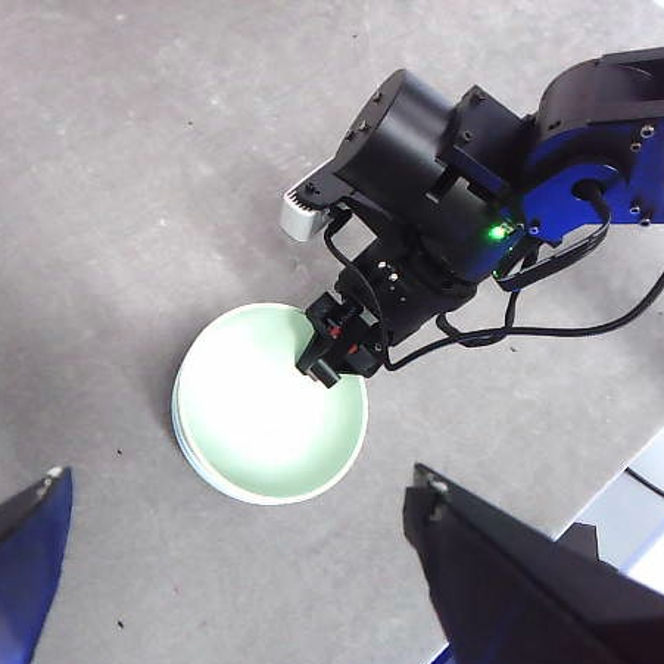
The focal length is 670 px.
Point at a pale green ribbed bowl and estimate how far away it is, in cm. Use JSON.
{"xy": [267, 435], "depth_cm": 49.0}
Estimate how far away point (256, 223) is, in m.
0.63
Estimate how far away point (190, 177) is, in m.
0.65
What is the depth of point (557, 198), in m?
0.32
